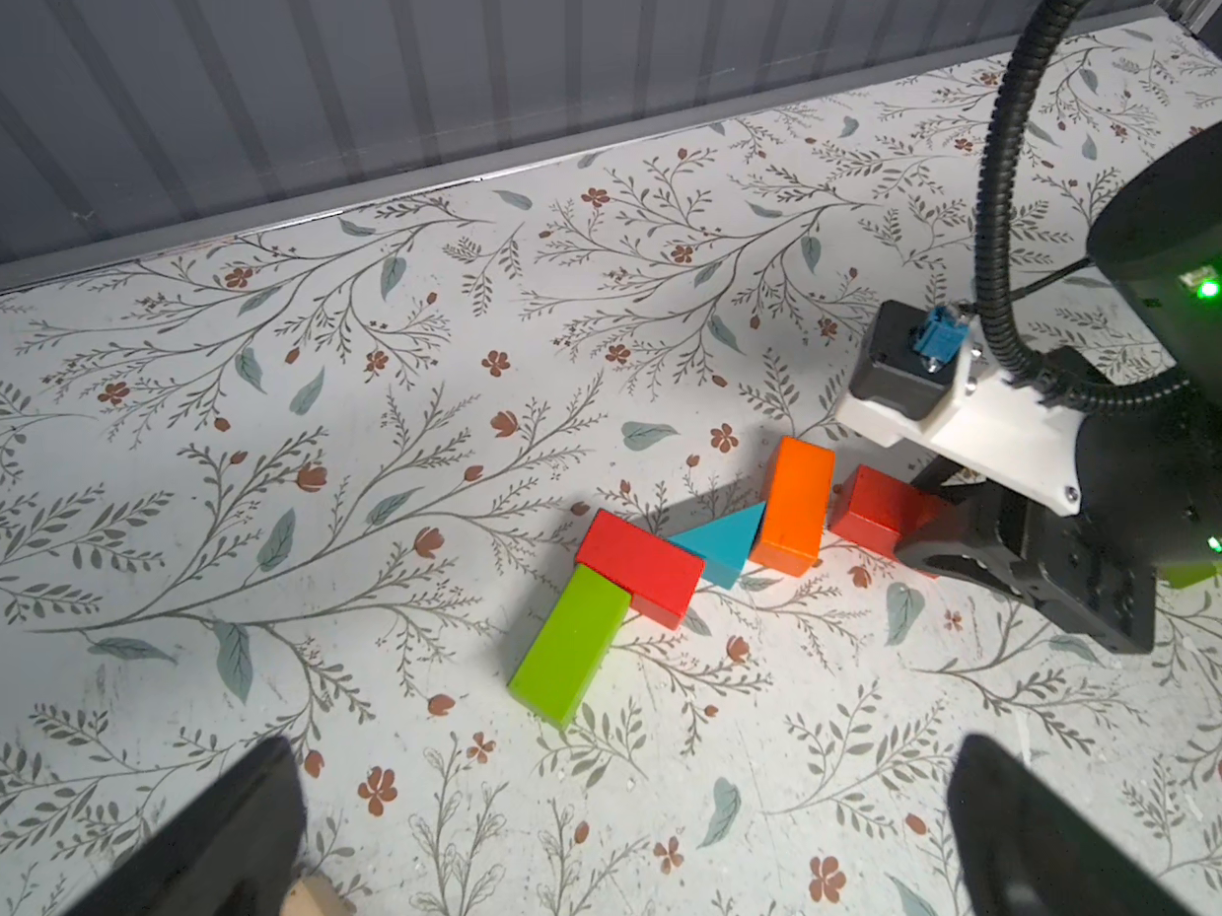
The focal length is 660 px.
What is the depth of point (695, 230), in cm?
46.6
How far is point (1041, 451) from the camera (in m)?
0.247
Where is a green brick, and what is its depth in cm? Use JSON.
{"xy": [553, 677], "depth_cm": 29.0}
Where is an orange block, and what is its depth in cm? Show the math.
Location: (803, 463)
Opposite edges: (780, 571), (812, 444)
Apparent span = sqrt((812 - 780)^2 + (571 - 444)^2) = 131 px
Physical span ≈ 6.4 cm
Distance = focal length * physical span / apparent span = 660 * 6.4 / 131 = 32.2 cm
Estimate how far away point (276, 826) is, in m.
0.089
